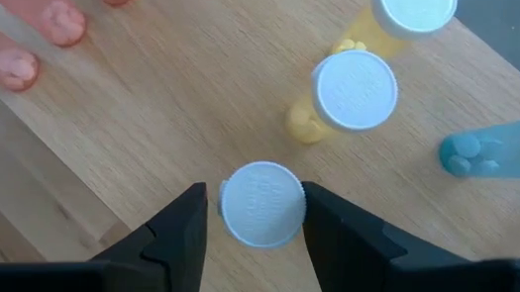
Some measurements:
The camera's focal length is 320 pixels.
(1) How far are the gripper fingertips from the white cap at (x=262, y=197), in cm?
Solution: 1.4 centimeters
